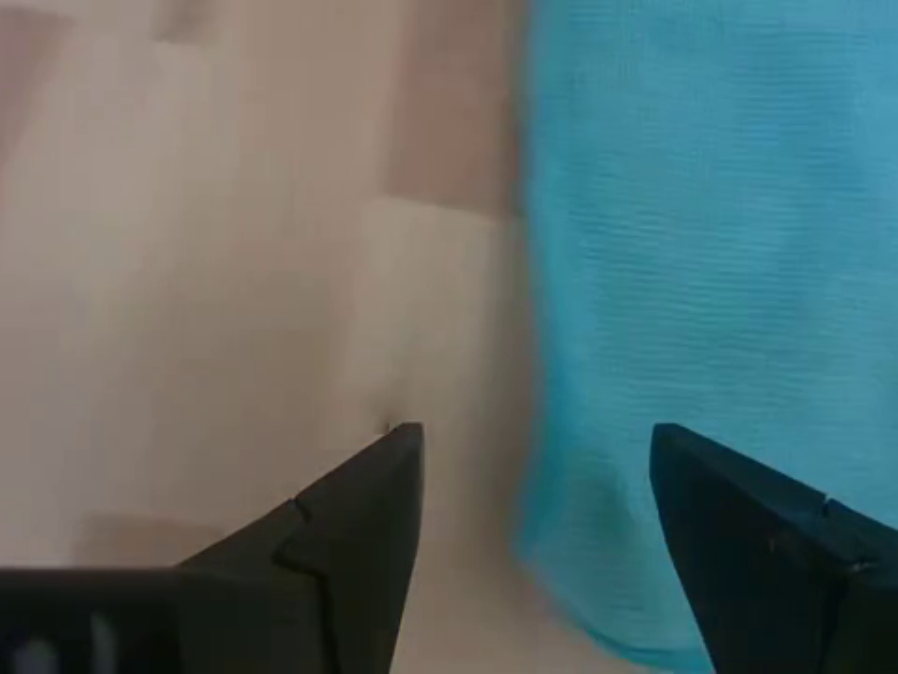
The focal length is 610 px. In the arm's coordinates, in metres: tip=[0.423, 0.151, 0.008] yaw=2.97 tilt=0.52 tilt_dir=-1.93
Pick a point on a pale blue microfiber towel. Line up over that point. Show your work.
Pale blue microfiber towel: at (801, 156)
Spot straight below the gripper: (521, 443)
Offset right in the picture ≈ 0.066 m
Offset up in the picture ≈ 0.066 m
Picture right, in the arm's axes = (cos(yaw), sin(yaw)) = (cos(2.97), sin(2.97)) = (-0.985, 0.171)
Picture up, in the arm's axes = (-sin(yaw), cos(yaw)) = (-0.171, -0.985)
Move = offset right × picture right + offset up × picture up = 0.066 × (-0.985, 0.171) + 0.066 × (-0.171, -0.985) = (-0.076, -0.054) m
Target = tip + move = (0.423, 0.151) + (-0.076, -0.054) = (0.347, 0.097) m
Length of the move = √((-0.076)² + (-0.054)²) = 0.093 m
Lined up before the move (within 0.02 m)? 0.093 ≥ 0.02, so no
